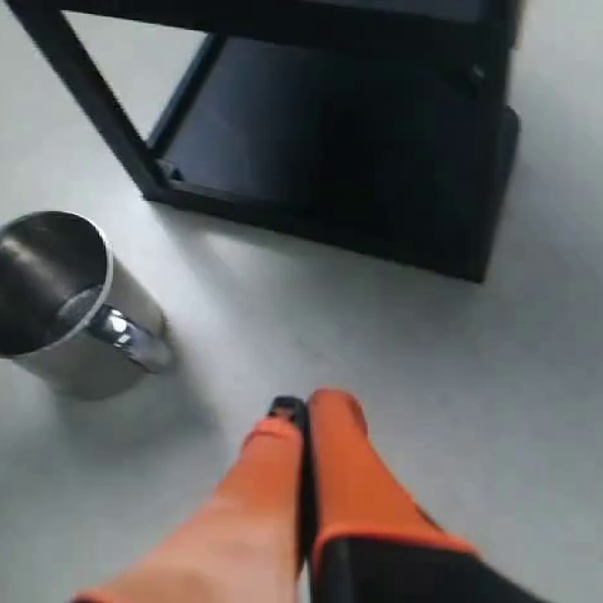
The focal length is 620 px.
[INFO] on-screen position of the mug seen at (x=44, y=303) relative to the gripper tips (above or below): above
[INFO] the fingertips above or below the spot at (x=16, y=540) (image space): above
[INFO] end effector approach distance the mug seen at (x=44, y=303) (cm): 24.9
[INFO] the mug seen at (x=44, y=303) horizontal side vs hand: left
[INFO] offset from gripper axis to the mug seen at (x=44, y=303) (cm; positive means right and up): -15.9, -7.5
